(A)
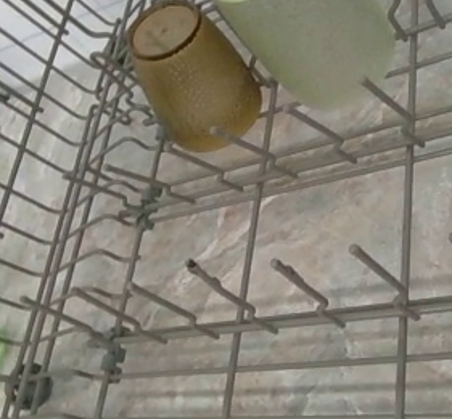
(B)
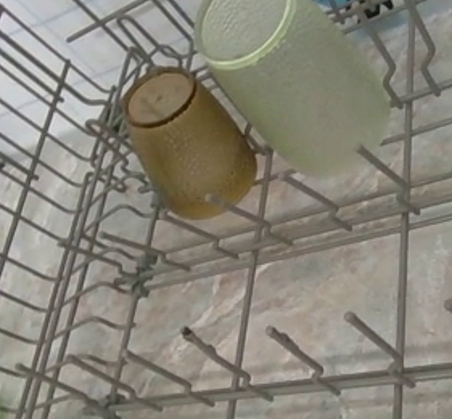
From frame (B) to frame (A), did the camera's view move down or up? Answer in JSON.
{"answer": "down"}

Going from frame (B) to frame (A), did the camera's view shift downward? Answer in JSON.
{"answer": "yes"}

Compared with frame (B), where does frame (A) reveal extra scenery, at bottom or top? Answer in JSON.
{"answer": "bottom"}

